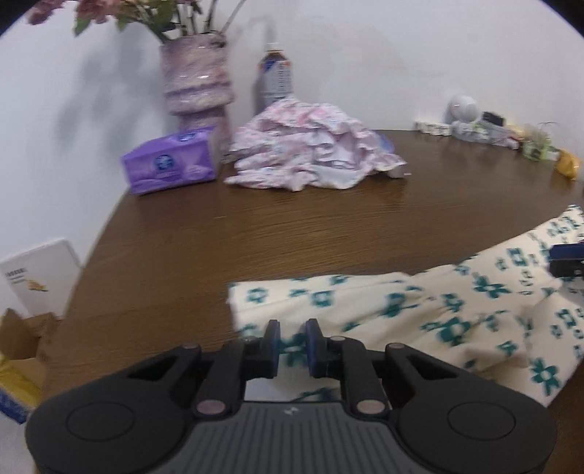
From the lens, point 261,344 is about 10.6 centimeters away.
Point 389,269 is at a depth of 22.0 centimeters.
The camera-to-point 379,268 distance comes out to 22.1 centimeters.
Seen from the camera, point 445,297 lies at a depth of 16.4 centimeters.
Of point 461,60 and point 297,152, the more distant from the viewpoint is point 461,60.
